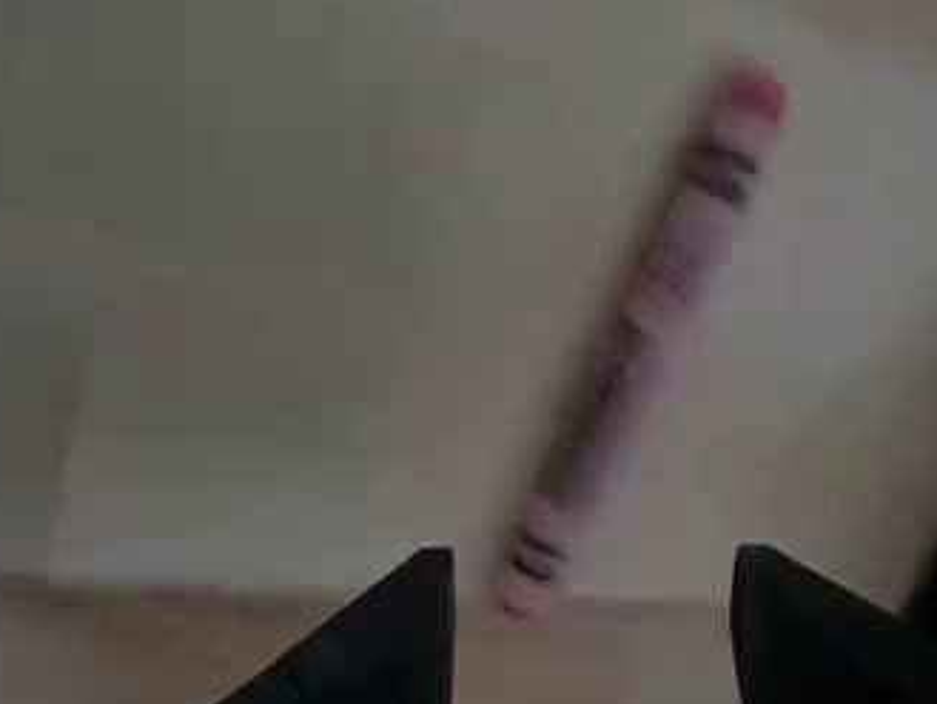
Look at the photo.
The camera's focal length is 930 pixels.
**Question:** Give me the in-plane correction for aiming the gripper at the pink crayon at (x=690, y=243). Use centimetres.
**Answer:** Right 1.4 cm, up 3.4 cm

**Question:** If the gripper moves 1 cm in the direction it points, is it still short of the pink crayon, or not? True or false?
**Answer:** True

